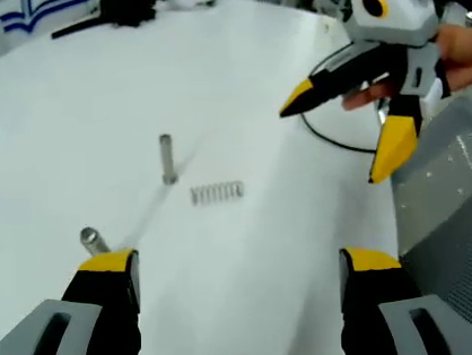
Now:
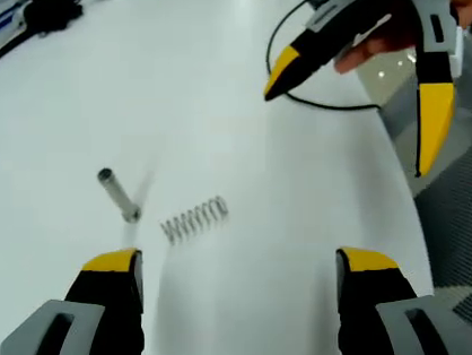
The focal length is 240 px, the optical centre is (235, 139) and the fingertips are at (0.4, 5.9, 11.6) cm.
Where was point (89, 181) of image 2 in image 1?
[140, 148]
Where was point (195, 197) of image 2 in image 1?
[223, 177]
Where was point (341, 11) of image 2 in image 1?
[353, 58]
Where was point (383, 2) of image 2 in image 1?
[389, 57]
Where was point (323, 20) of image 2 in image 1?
[338, 64]
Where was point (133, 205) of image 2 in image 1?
[173, 172]
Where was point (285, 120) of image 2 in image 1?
[301, 144]
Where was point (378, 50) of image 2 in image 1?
[378, 94]
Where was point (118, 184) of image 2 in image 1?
[171, 149]
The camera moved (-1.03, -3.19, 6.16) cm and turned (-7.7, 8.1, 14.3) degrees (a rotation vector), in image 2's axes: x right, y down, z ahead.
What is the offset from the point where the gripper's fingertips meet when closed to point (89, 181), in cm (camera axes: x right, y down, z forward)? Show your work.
Same point in image 1: (140, 148)
Lens distortion: too large to triangulate
Estimated depth ≈ 19.6 cm
Right of the camera ≈ -13.9 cm
Down from the camera ≈ 4.0 cm
From the fingertips = (right, down, depth) - fingertips = (-13.9, 4.0, 19.6) - (0.4, 5.9, 11.6) = (-14.3, -1.9, 8.0) cm
Between the fingers? no
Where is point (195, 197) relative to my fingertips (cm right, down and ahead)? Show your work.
Same point in image 1: (223, 177)
Lens distortion: small
Corrected for the turn = (223, 177) rotated by (7.7, -8.1, -14.3) degrees = (195, 151)
Disparity in y = 151 - 197 = -46 px
Pixels from centre = 151 - 139 = 12 px
Depth = (focal length × move down - pixels from centre × move ahead) / disparity = (240 × (-3.19) - 12 × 6.16) / (-46) = (-765.6 - 73.92) / (-46) = -839.52 / (-46) = 18.3 cm
Right of the camera = (x - centre x) × depth / focal length = (195 - 235) × 18.3 / 240 = -3.0 cm
Down from the camera = (y - centre y) × depth / focal length = (197 - 139) × 18.3 / 240 = 4.4 cm
From the fingertips = (right, down, depth) - fingertips = (-3.0, 4.4, 18.3) - (0.4, 5.9, 11.6) = (-3.4, -1.5, 6.7) cm
Between the fingers? no
